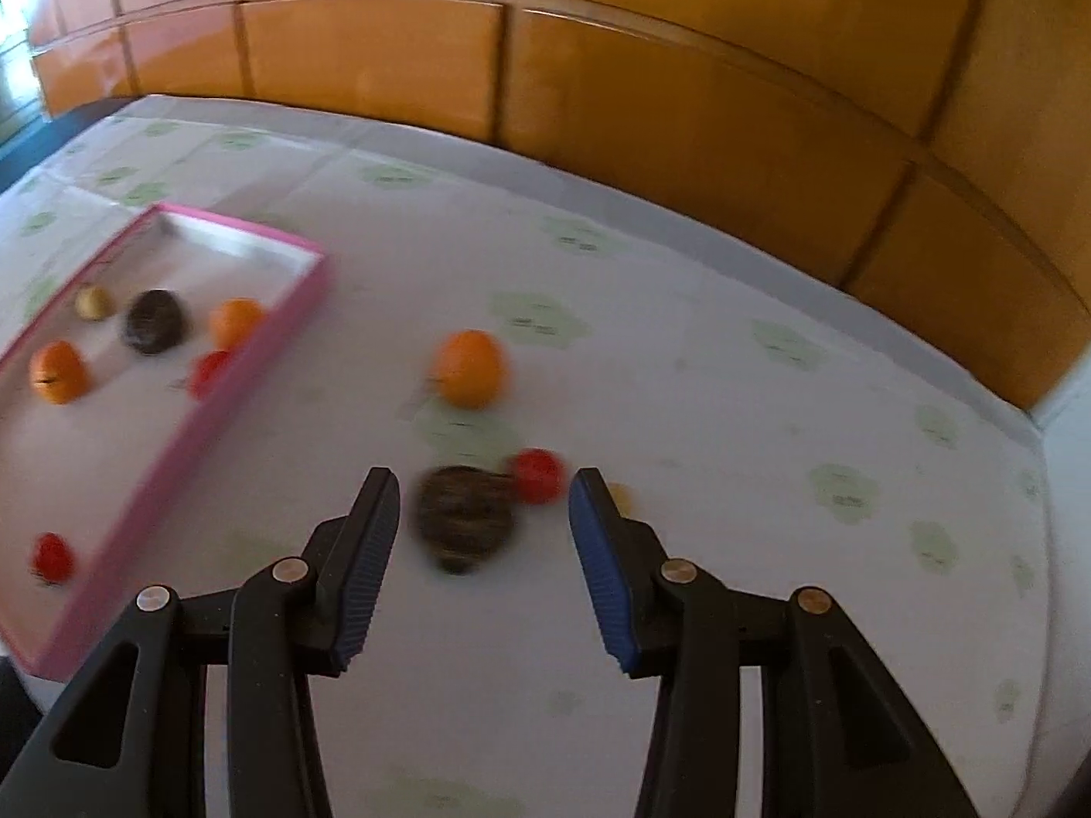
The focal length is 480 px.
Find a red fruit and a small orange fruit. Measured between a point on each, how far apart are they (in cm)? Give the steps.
Red fruit: pixel (538, 470), depth ≈ 21.9 cm
Small orange fruit: pixel (469, 366), depth ≈ 23.8 cm
Offset across the image ≈ 5.9 cm
Depth offset = 23.8 - 21.9 = 1.9 cm
Total distance = √(offset across the image² + depth offset²) = √(5.9² + 1.9²) = 6.2 cm
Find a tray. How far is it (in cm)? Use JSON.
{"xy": [91, 470], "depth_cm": 19.9}
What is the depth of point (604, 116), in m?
0.392
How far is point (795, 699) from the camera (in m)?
0.046
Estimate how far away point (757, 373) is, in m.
0.292
